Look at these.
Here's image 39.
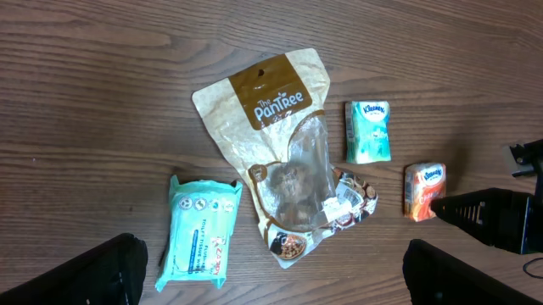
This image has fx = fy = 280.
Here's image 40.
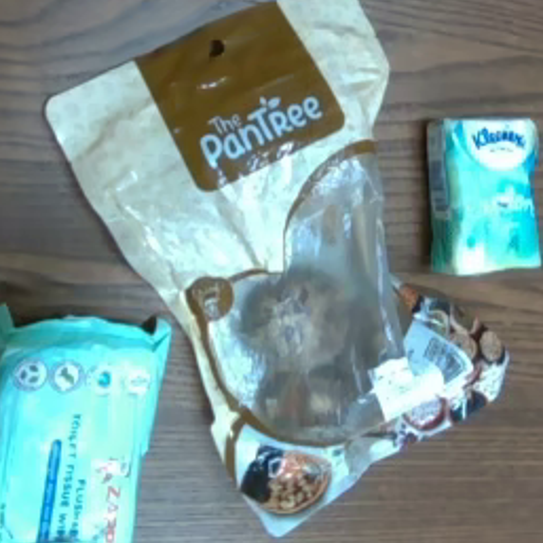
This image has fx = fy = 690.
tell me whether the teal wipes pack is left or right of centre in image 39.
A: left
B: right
B: right
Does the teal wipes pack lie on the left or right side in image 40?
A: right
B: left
B: left
